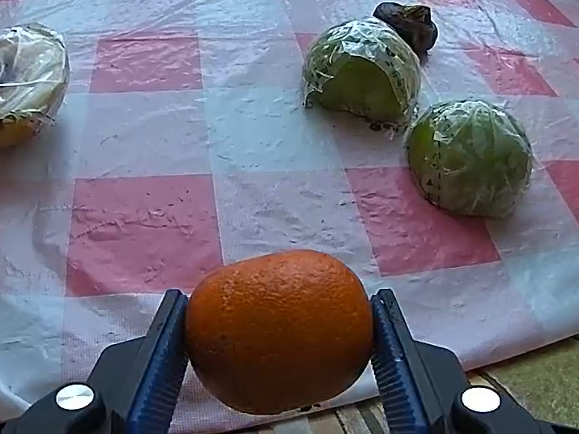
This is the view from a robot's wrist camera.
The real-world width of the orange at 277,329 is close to 1.6 inches.
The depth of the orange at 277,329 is 3.9 inches.
